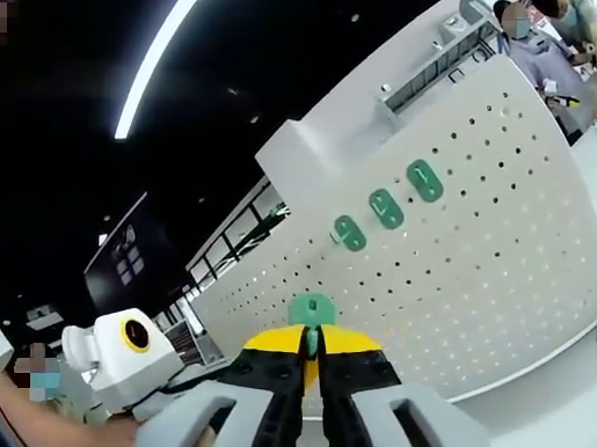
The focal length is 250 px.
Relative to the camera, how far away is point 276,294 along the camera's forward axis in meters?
0.36

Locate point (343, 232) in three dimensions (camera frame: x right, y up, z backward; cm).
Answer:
(5.2, -1.0, -28.2)

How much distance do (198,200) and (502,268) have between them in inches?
153.07

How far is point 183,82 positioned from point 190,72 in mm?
123

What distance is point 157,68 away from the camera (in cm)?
117.4

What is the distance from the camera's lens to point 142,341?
5.30 inches

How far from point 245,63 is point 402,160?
239.1 cm

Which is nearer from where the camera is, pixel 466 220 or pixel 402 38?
pixel 466 220

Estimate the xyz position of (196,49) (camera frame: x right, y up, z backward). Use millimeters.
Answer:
(-900, 1481, -1584)

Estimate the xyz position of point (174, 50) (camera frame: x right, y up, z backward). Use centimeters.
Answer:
(-105.7, 141.9, -147.2)

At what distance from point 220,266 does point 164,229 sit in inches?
190.33

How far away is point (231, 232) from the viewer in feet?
15.94

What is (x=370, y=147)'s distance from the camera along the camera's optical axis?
259.5 centimetres

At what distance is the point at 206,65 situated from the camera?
179.3cm

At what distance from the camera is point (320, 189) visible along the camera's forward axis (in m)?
2.83

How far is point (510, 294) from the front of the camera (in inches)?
7.45

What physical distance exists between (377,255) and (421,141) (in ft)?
0.44

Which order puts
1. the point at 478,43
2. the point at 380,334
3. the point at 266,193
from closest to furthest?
1. the point at 380,334
2. the point at 478,43
3. the point at 266,193

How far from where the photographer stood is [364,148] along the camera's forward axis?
103.70 inches

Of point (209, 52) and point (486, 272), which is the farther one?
point (209, 52)

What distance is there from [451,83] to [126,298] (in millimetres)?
3172

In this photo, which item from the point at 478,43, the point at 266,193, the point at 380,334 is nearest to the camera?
the point at 380,334
